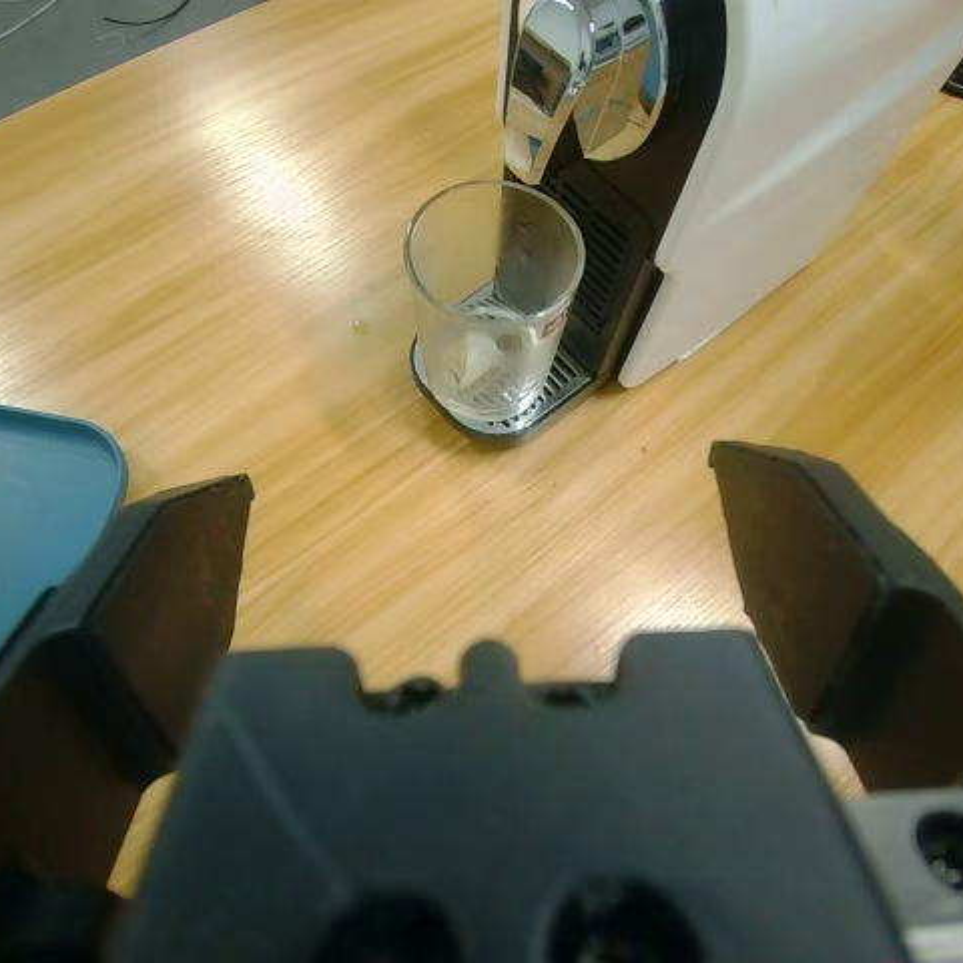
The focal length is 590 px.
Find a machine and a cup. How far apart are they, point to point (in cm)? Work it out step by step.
Machine: at (711, 135), depth ≈ 18.4 cm
Cup: at (492, 245), depth ≈ 28.8 cm
Difference in the image plane ≈ 6.6 cm
Depth difference = 28.8 − 18.4 = 10.4 cm
Distance = √(difference in the image plane² + depth difference²) = √(6.6² + 10.4²) = 12.3 cm
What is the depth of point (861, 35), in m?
0.187
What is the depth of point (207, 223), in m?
0.369
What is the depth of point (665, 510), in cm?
32.2
